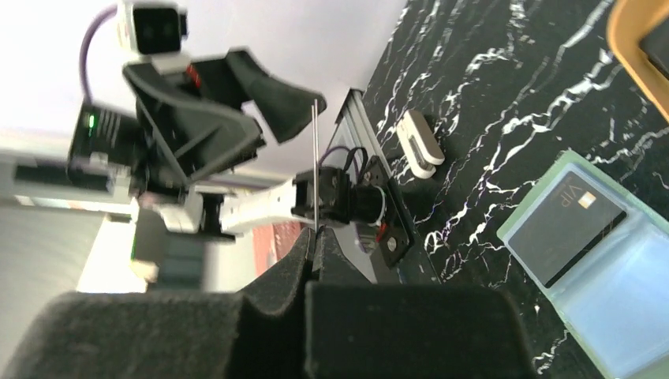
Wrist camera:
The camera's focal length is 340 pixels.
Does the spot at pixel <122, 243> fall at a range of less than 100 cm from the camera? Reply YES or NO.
NO
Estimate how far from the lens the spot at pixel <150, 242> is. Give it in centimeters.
95.2 cm
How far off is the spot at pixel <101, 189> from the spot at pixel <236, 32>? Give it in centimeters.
59.6 cm
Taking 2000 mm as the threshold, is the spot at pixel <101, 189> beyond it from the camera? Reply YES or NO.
NO
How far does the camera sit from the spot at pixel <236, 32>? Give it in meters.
0.618 m
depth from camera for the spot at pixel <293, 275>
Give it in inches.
3.5 in
